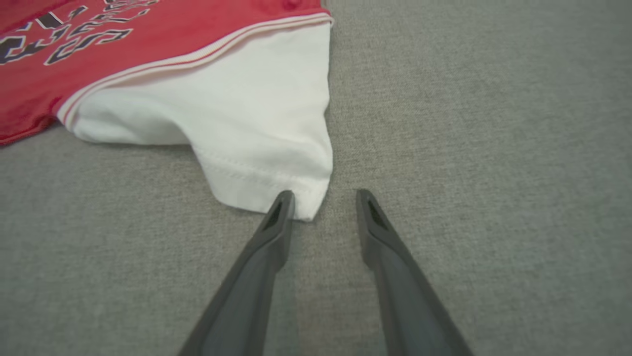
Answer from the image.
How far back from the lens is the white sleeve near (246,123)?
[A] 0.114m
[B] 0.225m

A

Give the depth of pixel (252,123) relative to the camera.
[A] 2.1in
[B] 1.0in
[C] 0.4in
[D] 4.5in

D

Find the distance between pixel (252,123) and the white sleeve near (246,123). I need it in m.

0.003m.

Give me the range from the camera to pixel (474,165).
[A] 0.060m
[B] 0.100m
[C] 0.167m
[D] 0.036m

B

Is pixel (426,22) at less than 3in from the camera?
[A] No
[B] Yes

A

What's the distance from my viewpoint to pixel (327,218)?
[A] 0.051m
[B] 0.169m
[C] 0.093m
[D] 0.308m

C

